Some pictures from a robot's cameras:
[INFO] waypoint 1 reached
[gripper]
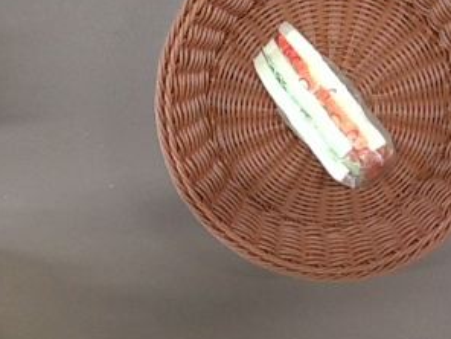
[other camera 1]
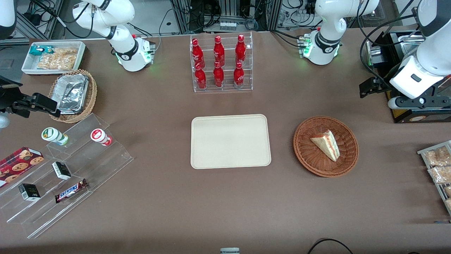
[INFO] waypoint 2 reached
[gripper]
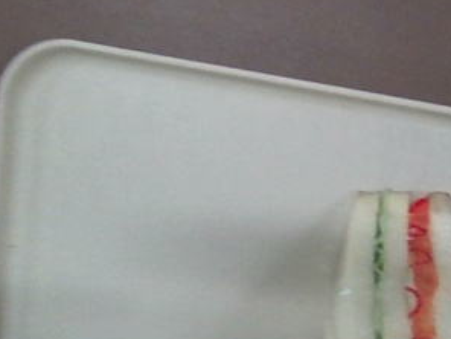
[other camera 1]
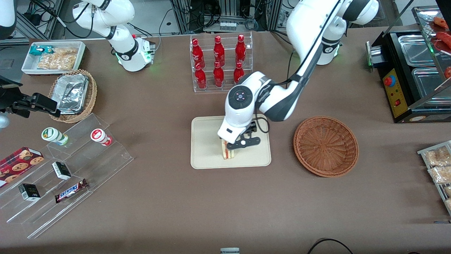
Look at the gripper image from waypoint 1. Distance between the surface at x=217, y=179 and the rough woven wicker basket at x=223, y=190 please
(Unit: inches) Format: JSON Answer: {"result_in": 0.4}
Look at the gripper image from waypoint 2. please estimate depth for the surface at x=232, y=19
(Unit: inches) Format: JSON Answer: {"result_in": 11.5}
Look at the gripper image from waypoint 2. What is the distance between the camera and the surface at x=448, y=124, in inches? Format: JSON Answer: {"result_in": 11.0}
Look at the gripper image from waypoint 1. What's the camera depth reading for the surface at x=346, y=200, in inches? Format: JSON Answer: {"result_in": 21.5}
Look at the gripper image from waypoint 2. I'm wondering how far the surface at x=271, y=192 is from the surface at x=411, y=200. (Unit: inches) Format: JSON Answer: {"result_in": 2.7}
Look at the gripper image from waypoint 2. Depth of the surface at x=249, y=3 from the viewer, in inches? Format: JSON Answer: {"result_in": 11.4}
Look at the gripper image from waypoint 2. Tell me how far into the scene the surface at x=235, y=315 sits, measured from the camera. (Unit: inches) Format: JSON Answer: {"result_in": 11.9}
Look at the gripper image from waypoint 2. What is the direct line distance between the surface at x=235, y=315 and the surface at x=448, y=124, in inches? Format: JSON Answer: {"result_in": 5.7}
